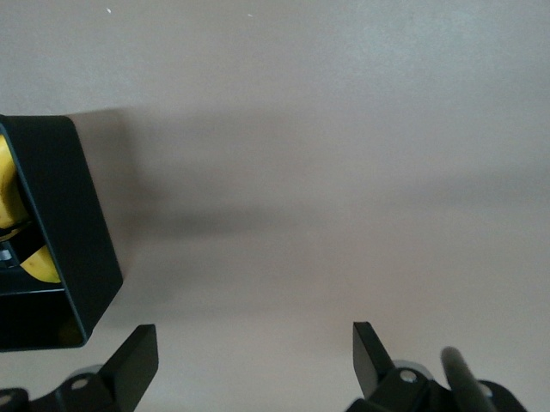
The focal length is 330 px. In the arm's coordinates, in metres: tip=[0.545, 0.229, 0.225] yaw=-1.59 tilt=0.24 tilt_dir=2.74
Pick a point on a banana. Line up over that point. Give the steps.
Banana: at (39, 265)
Going straight down, the gripper lands at: (283, 193)
Offset right in the picture ≈ -0.254 m
Offset up in the picture ≈ -0.060 m
Picture right, in the arm's axes = (cos(yaw), sin(yaw)) = (cos(-1.59), sin(-1.59)) = (-0.019, -1.000)
Picture up, in the arm's axes = (-sin(yaw), cos(yaw)) = (1.000, -0.019)
Move = offset right × picture right + offset up × picture up = -0.254 × (-0.019, -1.000) + (-0.060) × (1.000, -0.019) = (-0.055, 0.255) m
New position = tip + move = (0.545, 0.229) + (-0.055, 0.255) = (0.490, 0.484) m
Distance to move = √((-0.055)² + 0.255²) = 0.261 m
Already lined up (within 0.02 m)? 0.261 ≥ 0.02, so no
